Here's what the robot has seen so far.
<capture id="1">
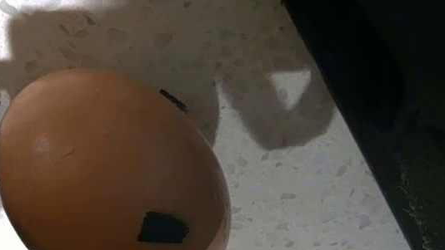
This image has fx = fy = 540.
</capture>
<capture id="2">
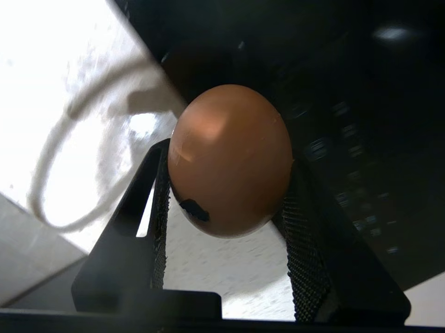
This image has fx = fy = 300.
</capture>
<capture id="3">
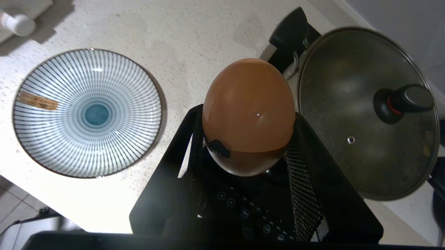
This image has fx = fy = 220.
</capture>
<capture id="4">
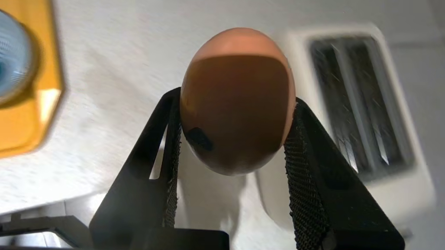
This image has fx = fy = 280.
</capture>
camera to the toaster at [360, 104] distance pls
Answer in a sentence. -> The toaster at [360, 104] has a depth from the camera of 24.6 cm.
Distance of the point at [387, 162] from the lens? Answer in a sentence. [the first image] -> Seen from the camera, the point at [387, 162] lies at a depth of 14.3 cm.
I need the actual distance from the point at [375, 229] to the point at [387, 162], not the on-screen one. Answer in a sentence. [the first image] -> The real-world distance between the point at [375, 229] and the point at [387, 162] is approximately 3.6 cm.
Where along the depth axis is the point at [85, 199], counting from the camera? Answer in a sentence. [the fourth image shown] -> From the lens, the point at [85, 199] is about 32.5 cm away.
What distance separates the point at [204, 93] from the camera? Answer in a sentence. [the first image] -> The distance from the camera to the point at [204, 93] comes out to 12.7 cm.
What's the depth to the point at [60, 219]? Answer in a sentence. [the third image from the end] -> The distance from the camera to the point at [60, 219] is 16.2 cm.
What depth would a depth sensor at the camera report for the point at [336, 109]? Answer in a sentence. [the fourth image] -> The camera sees the point at [336, 109] at a depth of 24.0 cm.
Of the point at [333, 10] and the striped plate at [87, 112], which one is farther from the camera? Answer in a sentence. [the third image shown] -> Between the striped plate at [87, 112] and the point at [333, 10], the greater distance from the camera belongs to the point at [333, 10].
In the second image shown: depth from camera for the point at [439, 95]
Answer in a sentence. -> Seen from the camera, the point at [439, 95] lies at a depth of 16.1 cm.
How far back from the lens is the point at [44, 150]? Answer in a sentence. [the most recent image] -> The z-distance from the camera to the point at [44, 150] is 32.3 cm.
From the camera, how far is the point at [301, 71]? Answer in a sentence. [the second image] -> The estimated depth of the point at [301, 71] from the camera is 13.7 cm.
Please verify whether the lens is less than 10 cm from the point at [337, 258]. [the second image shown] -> Yes
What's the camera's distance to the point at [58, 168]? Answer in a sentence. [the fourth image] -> The distance from the camera to the point at [58, 168] is 32.3 cm.
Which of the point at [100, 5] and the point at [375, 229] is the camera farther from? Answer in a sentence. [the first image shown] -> Comparing the point at [375, 229] and the point at [100, 5], the more distant object is the point at [375, 229].
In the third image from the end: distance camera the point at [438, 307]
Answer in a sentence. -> The photo places the point at [438, 307] at a depth of 31.7 cm.
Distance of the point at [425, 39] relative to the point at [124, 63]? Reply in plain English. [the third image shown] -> Straight-line distance, the point at [124, 63] to the point at [425, 39]: 56.7 cm.
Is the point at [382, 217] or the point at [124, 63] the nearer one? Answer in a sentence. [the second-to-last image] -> Between the point at [382, 217] and the point at [124, 63], the one closer to the camera is the point at [124, 63].
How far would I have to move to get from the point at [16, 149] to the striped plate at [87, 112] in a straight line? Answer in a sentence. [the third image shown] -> Going straight from the point at [16, 149] to the striped plate at [87, 112] covers 9.6 cm.
